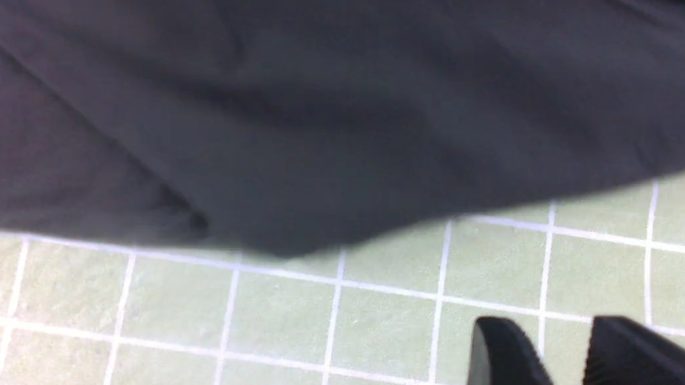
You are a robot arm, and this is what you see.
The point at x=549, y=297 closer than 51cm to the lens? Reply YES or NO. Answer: YES
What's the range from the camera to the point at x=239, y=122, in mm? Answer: 284
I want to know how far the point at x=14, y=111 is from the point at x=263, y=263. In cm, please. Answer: 13.5
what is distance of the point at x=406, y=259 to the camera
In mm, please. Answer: 280
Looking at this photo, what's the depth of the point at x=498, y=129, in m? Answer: 0.291
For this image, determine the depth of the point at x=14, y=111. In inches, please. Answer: 11.0
